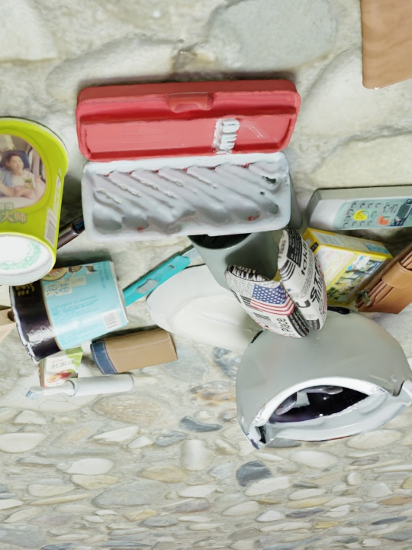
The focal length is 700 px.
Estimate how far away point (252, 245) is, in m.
0.709
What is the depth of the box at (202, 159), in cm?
65.1
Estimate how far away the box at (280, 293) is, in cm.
74.1
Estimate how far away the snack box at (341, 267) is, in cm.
82.2
